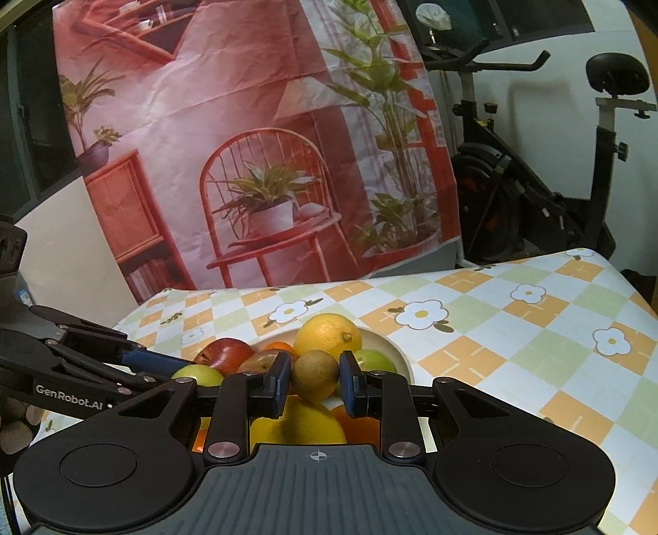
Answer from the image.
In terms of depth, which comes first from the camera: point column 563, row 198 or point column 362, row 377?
point column 362, row 377
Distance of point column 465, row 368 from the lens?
219 millimeters
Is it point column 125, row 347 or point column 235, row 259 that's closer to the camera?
point column 125, row 347
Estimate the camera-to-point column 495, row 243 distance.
1090 millimeters
